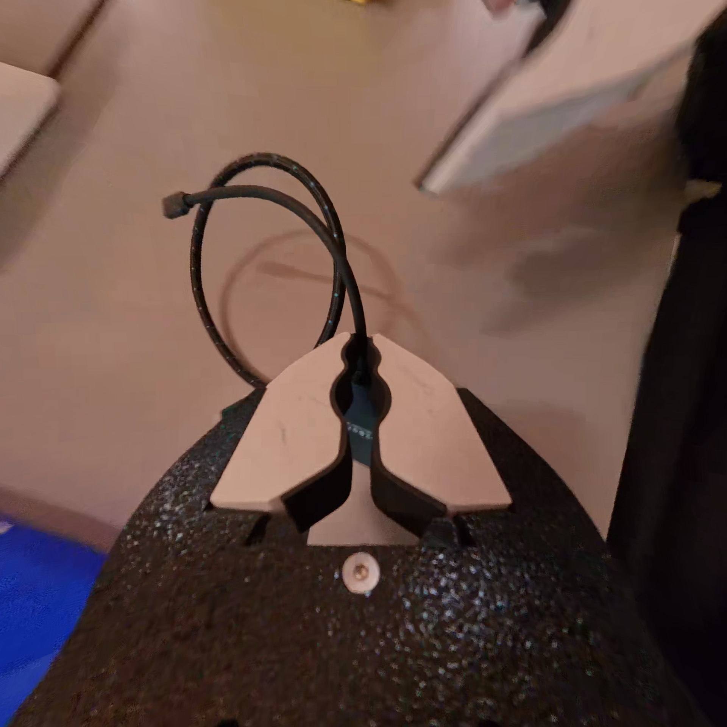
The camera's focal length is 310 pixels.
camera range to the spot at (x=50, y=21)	34 cm
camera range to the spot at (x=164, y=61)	31 cm
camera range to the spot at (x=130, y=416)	23 cm
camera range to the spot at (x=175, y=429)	22 cm
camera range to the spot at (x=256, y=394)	9 cm
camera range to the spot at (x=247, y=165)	17 cm
